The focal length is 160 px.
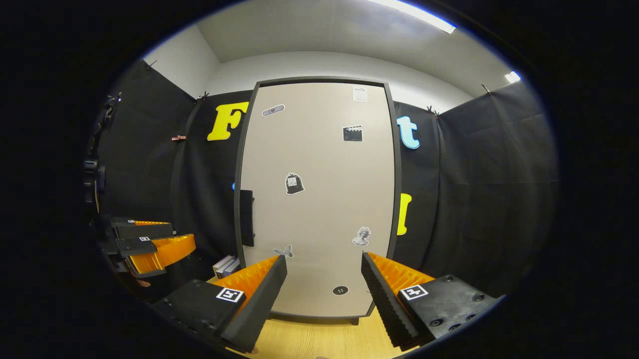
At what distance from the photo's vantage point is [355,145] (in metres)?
0.332

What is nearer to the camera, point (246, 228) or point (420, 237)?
point (246, 228)

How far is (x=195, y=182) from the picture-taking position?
73.8cm

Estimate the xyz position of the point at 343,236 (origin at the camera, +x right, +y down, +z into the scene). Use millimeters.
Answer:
(48, 129, 322)

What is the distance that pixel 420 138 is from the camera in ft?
2.917

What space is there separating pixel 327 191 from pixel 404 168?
2.476 feet

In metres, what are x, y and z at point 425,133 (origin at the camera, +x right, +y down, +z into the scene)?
(0.727, -0.392, 0.891)

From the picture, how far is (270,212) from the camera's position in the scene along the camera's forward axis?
331 millimetres

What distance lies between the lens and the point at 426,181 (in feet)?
2.891

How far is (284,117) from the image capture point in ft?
1.135

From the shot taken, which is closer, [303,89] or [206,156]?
[303,89]

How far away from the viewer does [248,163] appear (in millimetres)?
342

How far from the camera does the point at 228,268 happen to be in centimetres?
43.8

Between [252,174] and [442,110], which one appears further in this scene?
[442,110]

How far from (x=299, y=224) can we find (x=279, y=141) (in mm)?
214

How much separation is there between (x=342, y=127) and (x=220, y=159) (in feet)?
2.472

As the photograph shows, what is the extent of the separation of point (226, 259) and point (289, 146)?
563mm
